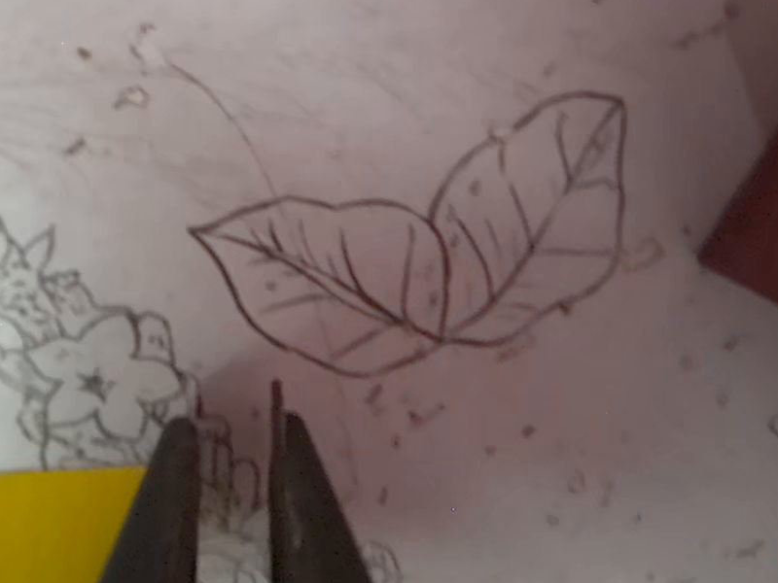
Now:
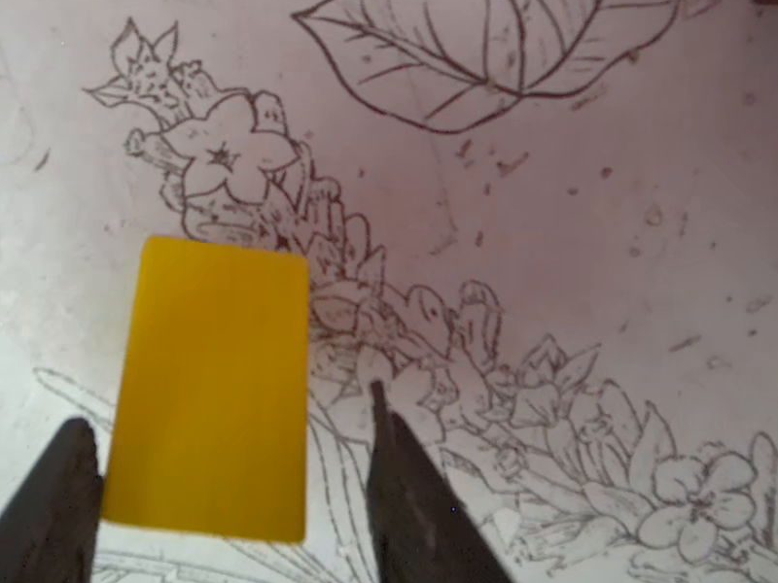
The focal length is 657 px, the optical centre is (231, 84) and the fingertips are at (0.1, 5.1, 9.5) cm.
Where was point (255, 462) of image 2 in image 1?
out of view
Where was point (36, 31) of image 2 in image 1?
out of view
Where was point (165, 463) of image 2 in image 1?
out of view
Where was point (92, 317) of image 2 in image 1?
out of view
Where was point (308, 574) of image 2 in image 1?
out of view
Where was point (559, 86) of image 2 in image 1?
[484, 334]
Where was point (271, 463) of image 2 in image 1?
out of view
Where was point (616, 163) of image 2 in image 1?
[539, 422]
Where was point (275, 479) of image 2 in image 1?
out of view
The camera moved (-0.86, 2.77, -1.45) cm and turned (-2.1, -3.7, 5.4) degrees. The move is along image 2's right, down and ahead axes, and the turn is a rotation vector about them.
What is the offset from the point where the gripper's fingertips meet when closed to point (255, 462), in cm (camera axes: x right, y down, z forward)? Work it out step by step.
Match in image 1: out of view, so can't triangulate
Depth by eye ≈ 9.2 cm
Right of the camera ≈ 0.3 cm
Down from the camera ≈ 5.0 cm
Offset = (right, down, depth) - fingertips = (0.3, 5.0, 9.2) - (0.1, 5.1, 9.5) = (0.2, -0.1, -0.3) cm
Between the fingers? yes
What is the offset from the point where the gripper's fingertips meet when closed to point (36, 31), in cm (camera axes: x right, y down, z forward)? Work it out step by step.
Match in image 1: out of view, so can't triangulate
Depth by eye ≈ 11.3 cm
Right of the camera = (x - centre x) * depth / focal length = (36 - 231) * 11.3 / 657 = -3.4 cm
Down from the camera = (y - centre y) * depth / focal length = (31 - 84) * 11.3 / 657 = -0.9 cm
Offset = (right, down, depth) - fingertips = (-3.4, -0.9, 11.3) - (0.1, 5.1, 9.5) = (-3.5, -6.0, 1.8) cm
Between the fingers? no
